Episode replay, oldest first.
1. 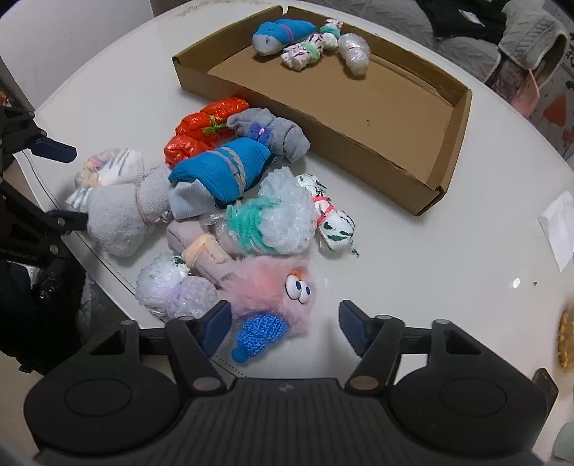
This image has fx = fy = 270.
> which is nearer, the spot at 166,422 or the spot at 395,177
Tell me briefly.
The spot at 166,422 sits closer.
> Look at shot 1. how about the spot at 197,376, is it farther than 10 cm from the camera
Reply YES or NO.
NO
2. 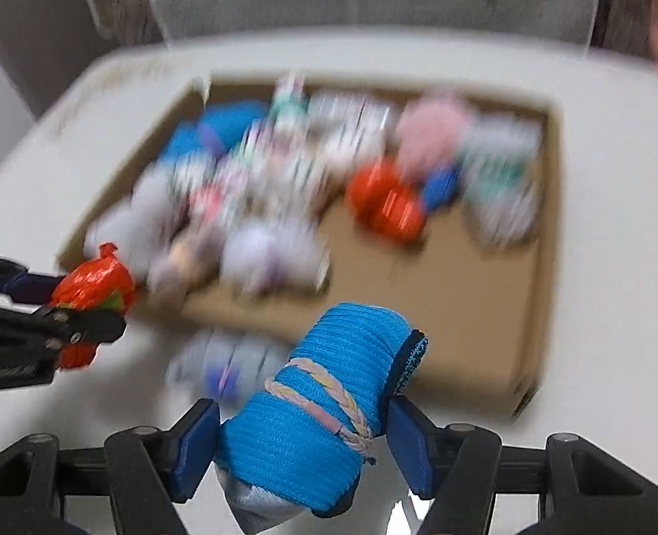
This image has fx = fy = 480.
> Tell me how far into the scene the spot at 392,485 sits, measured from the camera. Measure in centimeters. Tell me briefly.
The spot at 392,485 sits about 20.6 cm away.
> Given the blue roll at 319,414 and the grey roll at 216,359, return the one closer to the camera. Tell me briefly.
I'd say the blue roll.
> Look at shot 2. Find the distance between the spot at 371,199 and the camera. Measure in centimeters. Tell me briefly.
Around 28.3 cm.
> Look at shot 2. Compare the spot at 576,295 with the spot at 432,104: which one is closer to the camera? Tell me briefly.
The closer one is the spot at 576,295.
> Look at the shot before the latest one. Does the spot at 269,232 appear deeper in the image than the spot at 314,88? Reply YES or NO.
NO
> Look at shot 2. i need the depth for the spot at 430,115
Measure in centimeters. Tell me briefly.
28.8 cm.
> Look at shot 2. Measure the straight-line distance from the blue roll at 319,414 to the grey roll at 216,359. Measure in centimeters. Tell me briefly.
Looks like 11.9 cm.
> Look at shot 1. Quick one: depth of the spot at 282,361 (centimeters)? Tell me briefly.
Roughly 18.9 cm from the viewpoint.
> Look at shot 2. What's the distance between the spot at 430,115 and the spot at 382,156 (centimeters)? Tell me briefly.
4.4 cm or so.
